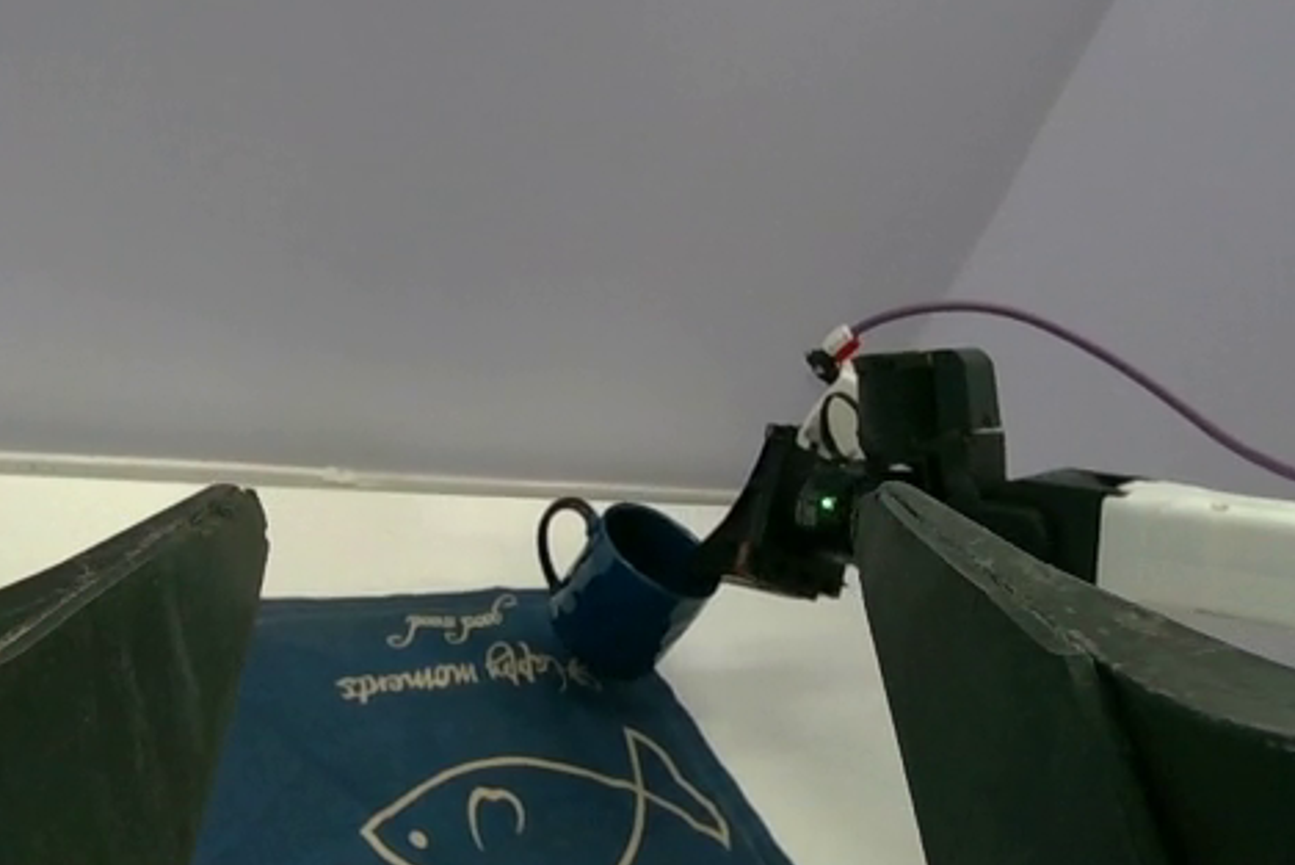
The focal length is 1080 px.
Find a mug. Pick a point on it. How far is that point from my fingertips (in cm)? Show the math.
Where the fingertips would meet: at (558, 499), depth ≈ 14.9 cm
Mug: at (622, 601), depth ≈ 67.8 cm
Ahead = object depth - fingertip depth = 67.8 - 14.9 = 52.9 cm
Right of the fingertips ≈ 1.9 cm
Down from the fingertips ≈ 12.2 cm
Straight-line distance = sqrt(ahead^2 + right^2 + down^2) = sqrt(52.9^2 + 1.9^2 + 12.2^2) = 54.3 cm
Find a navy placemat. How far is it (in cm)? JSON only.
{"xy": [462, 833], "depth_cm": 59.2}
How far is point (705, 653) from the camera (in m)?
0.830
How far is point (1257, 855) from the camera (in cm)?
6.1
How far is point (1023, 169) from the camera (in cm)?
100.4
